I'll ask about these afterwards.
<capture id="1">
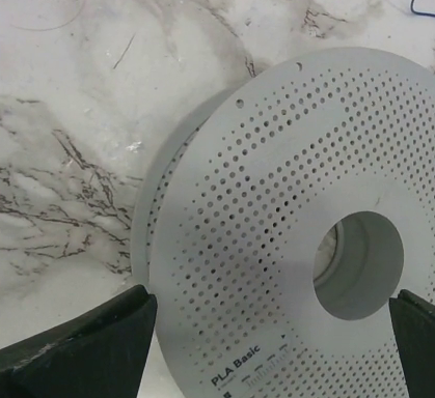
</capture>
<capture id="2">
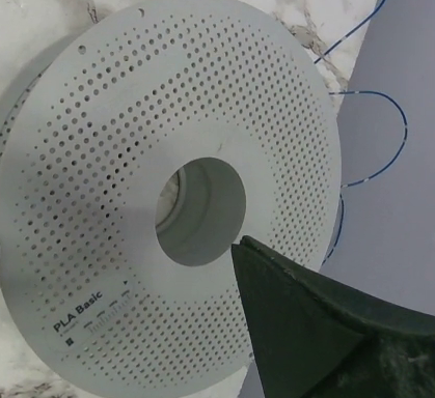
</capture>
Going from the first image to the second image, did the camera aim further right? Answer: yes
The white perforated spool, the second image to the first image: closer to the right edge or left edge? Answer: right edge
